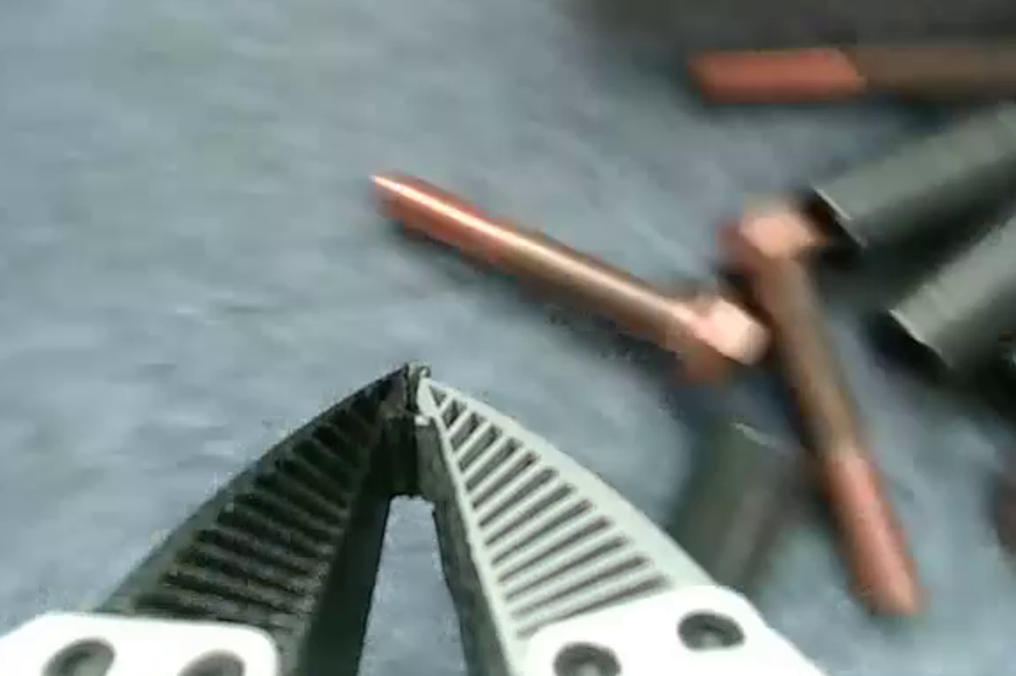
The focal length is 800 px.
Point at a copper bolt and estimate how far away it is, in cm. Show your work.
Pixel: (705, 328)
Opposite edges: (399, 175), (754, 360)
Size in the image = √((754 − 399)² + (360 − 175)²) = 400 px
Physical size ≈ 6.5 cm
Depth = focal length × physical size ÷ size in the image = 800 × 6.5 ÷ 400 = 13.0 cm
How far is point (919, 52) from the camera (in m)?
0.131
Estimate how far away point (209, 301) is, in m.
0.140
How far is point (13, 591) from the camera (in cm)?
13.7
